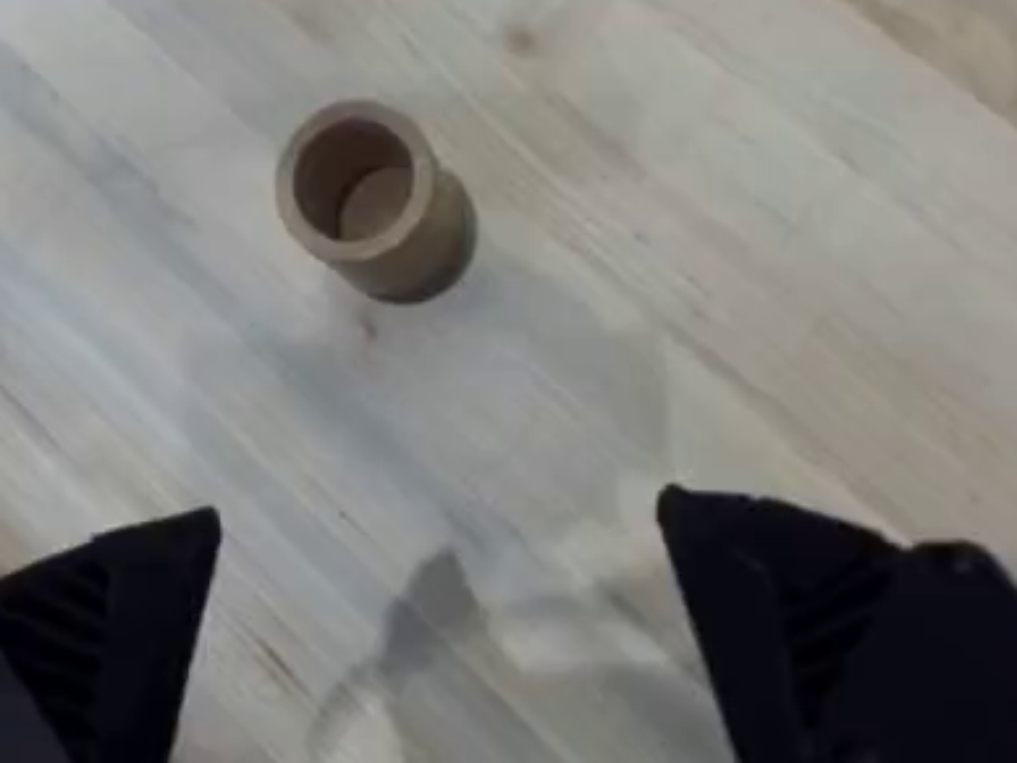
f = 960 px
(1) the short brown cylindrical cup how wide
I need it in inches. Round it.
Solution: 2 inches
(2) The short brown cylindrical cup — real length?
[A] 6 inches
[B] 2 inches
[C] 1 inch
[D] 3 inches
Solution: D
(3) Could you estimate how far the short brown cylindrical cup is from the camera?
[A] 29 inches
[B] 4 inches
[C] 15 inches
[D] 8 inches
Solution: C
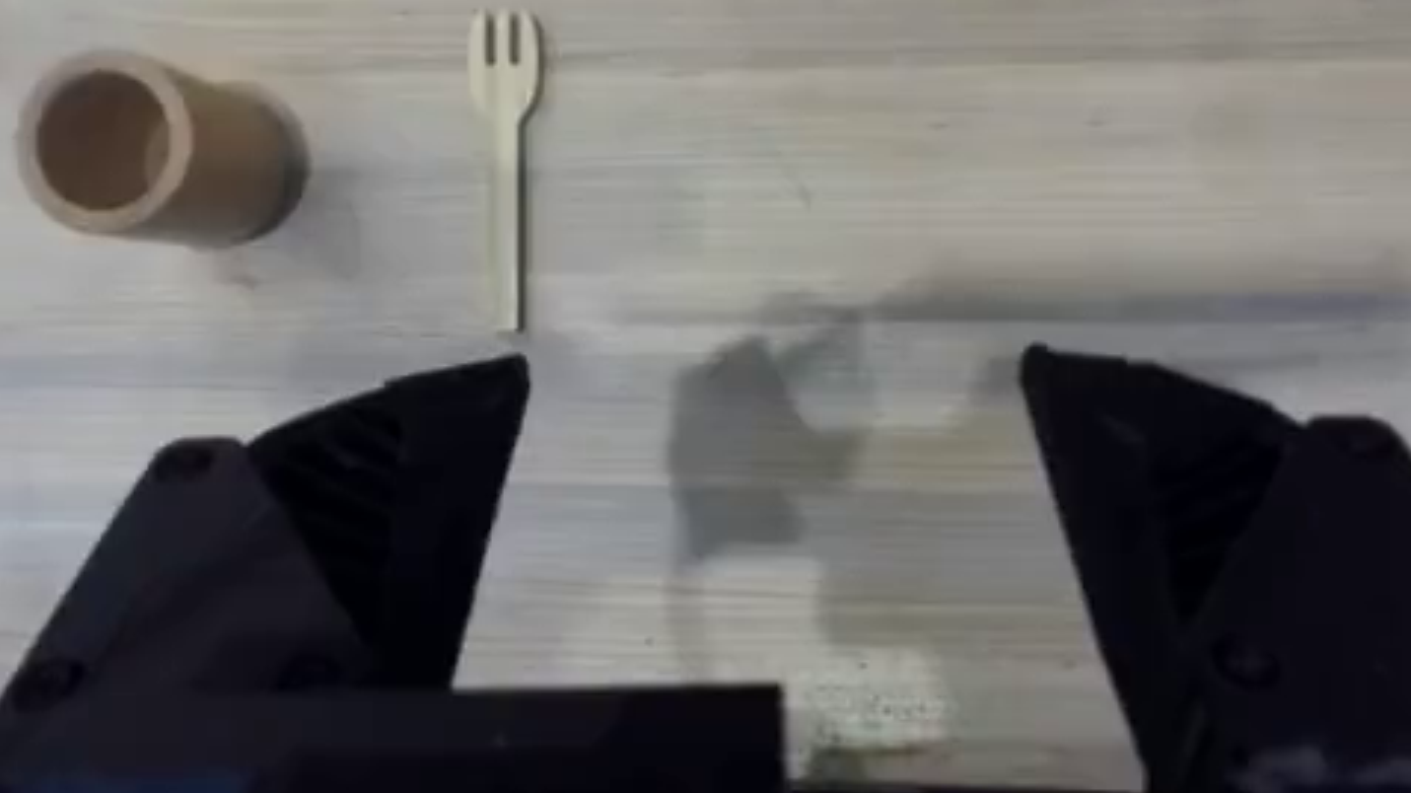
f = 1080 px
(4) the brown cylindrical container how wide
[A] 4 inches
[B] 2 inches
Solution: B
(5) Could you estimate how far the brown cylindrical container is from the camera?
[A] 23 inches
[B] 13 inches
Solution: B
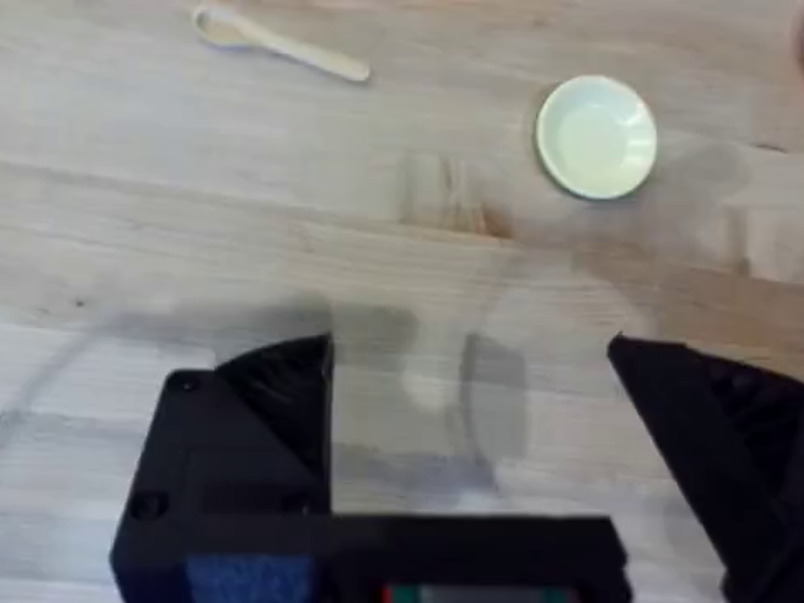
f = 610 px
(6) the pale yellow plate how wide
I need it in inches. Round it.
Solution: 3 inches
(7) Could you estimate how far the spoon near column 228, row 30 is from the camera?
[A] 15 inches
[B] 9 inches
Solution: A
